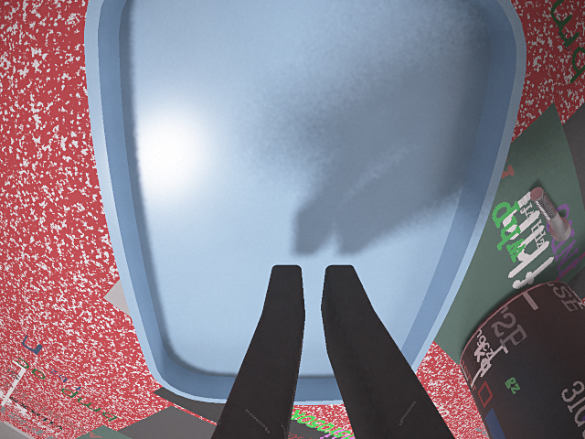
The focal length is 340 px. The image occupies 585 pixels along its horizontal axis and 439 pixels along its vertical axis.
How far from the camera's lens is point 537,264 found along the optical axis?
0.12m

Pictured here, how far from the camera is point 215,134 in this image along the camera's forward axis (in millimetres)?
87

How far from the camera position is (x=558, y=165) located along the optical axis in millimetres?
100

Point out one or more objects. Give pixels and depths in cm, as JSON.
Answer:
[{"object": "can", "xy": [554, 372], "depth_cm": 9.2}, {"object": "bolt", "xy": [551, 215], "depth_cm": 10.3}, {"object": "tray", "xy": [294, 165], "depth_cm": 9.3}]

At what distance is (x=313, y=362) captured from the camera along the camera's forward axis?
0.14 m

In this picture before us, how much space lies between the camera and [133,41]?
0.07 metres

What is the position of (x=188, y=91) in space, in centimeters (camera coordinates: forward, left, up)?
(8.0, 2.7, 3.3)

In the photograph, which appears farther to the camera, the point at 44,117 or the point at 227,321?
the point at 227,321

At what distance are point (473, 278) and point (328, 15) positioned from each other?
0.367 ft

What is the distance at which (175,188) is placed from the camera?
0.308ft

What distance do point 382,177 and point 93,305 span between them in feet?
0.40

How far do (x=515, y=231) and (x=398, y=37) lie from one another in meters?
0.09

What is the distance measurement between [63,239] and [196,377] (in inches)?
3.27

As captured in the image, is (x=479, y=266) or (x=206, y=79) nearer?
(x=206, y=79)

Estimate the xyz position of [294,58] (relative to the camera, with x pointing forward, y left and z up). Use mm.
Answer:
(78, -1, 41)

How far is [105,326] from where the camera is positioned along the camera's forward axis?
126mm

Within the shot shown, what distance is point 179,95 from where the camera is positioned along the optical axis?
0.264 ft

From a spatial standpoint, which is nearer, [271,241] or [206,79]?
[206,79]
